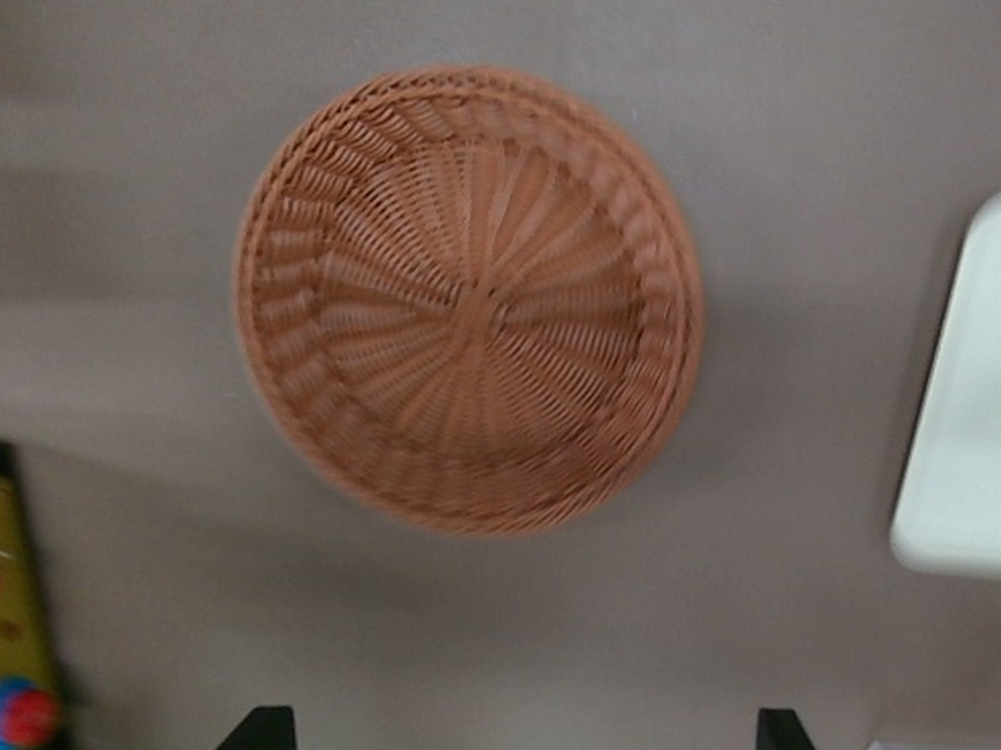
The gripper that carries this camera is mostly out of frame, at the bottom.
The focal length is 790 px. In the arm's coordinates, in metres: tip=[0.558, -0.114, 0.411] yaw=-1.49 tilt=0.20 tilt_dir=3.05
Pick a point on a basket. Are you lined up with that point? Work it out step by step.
Basket: at (471, 283)
Going straight down, the gripper lands at: (587, 343)
Gap right in the image ≈ -0.078 m
Gap up in the image ≈ 0.040 m
Image right, in the arm's axes = (cos(yaw), sin(yaw)) = (cos(-1.49), sin(-1.49)) = (0.081, -0.997)
Image up, in the arm's axes = (-sin(yaw), cos(yaw)) = (0.997, 0.081)
Move = gap right * image right + gap up * image up = -0.078 * (0.081, -0.997) + 0.040 * (0.997, 0.081) = (0.034, 0.081) m
New position = tip + move = (0.558, -0.114) + (0.034, 0.081) = (0.592, -0.033) m
Length of the move = sqrt(0.034^2 + 0.081^2) = 0.088 m
Lined up (within 0.02 m)? 0.088 >= 0.02, so no
